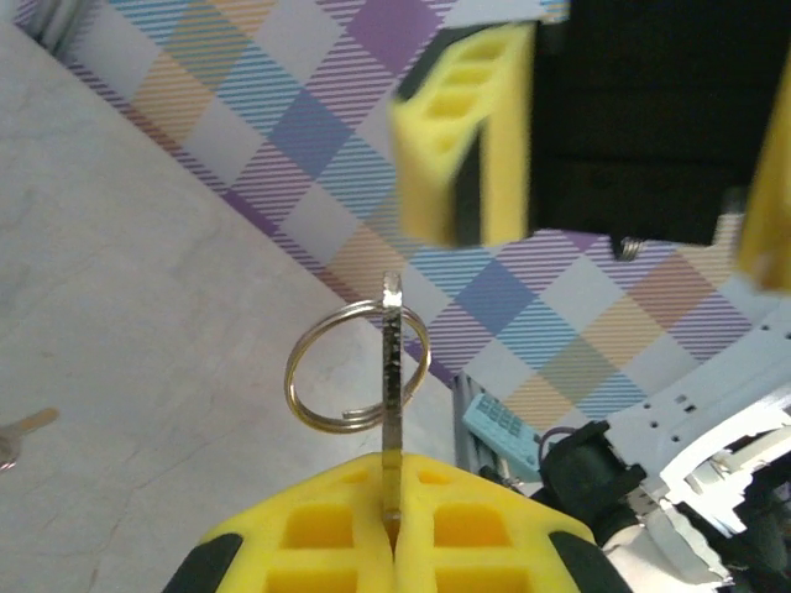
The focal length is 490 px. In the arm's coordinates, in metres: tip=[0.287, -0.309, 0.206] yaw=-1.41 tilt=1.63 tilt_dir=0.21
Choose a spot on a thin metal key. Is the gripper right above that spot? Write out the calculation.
Thin metal key: at (40, 420)
Going straight down, the gripper lands: below the image
Error right in the image ≈ -0.088 m
Error up in the image ≈ 0.137 m
Image right, in the arm's axes = (cos(yaw), sin(yaw)) = (cos(-1.41), sin(-1.41)) = (0.160, -0.987)
Image up, in the arm's axes = (-sin(yaw), cos(yaw)) = (0.987, 0.160)
Move = error right × image right + error up × image up = -0.088 × (0.160, -0.987) + 0.137 × (0.987, 0.160) = (0.121, 0.109) m
Goal = tip + move = (0.287, -0.309) + (0.121, 0.109) = (0.408, -0.200) m
Length of the move = √(0.121² + 0.109²) = 0.163 m
Lined up (within 0.02 m)? 0.163 ≥ 0.02, so no
